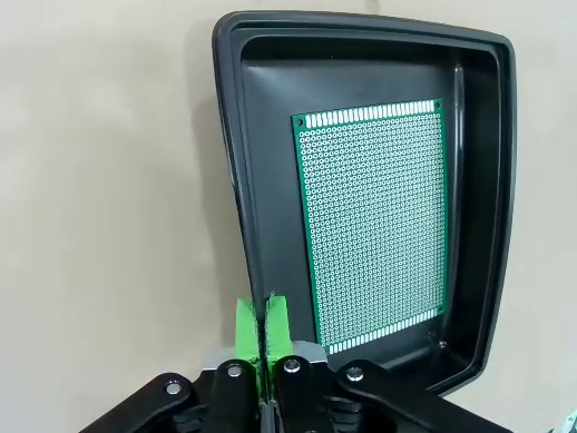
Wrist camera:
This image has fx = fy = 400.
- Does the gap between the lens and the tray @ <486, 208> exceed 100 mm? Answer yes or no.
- yes
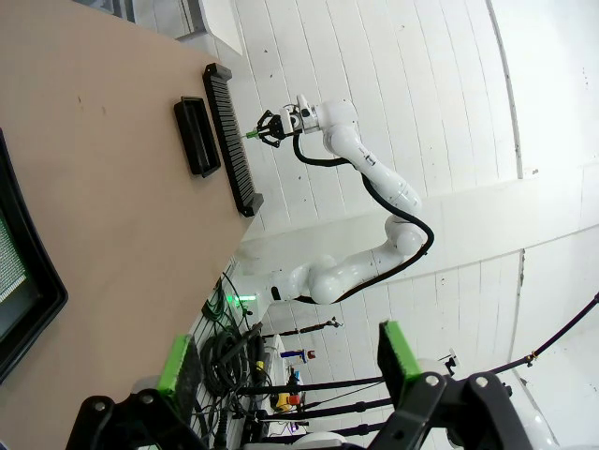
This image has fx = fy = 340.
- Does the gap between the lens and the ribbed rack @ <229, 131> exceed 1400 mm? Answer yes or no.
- no
